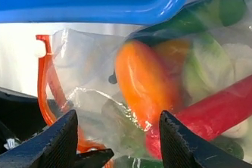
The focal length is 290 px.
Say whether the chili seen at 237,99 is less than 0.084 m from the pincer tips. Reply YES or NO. NO.
